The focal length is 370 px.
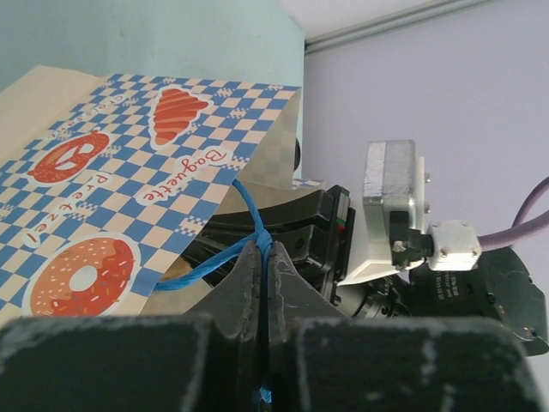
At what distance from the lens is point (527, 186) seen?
70.2cm

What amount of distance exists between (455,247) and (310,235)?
7.3 centimetres

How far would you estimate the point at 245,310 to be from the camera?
0.081 metres

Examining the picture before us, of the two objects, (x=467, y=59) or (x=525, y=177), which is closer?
(x=525, y=177)

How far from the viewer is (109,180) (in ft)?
0.647

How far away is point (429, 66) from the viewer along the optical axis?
0.822m

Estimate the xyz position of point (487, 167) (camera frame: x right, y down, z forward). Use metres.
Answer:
(0.427, -0.076, 0.741)

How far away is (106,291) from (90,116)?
0.151m

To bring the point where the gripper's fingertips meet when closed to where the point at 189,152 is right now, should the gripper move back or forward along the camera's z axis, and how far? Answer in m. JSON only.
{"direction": "forward", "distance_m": 0.054}

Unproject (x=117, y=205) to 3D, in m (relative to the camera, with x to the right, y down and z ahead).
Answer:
(-0.079, 0.000, 0.183)

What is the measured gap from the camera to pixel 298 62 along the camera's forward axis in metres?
0.891

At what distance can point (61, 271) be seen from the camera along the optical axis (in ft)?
0.518

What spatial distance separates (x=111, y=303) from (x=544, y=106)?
834mm

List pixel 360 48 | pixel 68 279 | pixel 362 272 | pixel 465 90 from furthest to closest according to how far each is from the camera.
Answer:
pixel 360 48 → pixel 465 90 → pixel 362 272 → pixel 68 279

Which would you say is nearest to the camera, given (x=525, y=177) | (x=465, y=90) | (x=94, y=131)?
(x=94, y=131)

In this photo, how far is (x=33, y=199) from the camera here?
20.0cm

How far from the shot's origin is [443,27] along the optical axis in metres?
0.815

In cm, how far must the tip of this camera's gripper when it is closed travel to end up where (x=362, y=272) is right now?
7.1

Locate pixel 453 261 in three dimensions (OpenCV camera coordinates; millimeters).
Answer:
(78, 24, 160)

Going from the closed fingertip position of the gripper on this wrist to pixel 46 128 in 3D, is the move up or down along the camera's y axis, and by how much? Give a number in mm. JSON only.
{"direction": "up", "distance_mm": 72}

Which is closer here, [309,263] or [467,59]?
[309,263]

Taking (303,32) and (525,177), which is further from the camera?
(303,32)

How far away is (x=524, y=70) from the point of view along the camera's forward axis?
0.725 meters

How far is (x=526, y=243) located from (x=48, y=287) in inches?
30.77

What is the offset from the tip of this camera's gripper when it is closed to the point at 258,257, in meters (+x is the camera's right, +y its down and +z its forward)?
(-0.002, -0.001, -0.024)

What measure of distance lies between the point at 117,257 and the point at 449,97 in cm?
81.5

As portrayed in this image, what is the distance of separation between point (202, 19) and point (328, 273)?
55.7 cm
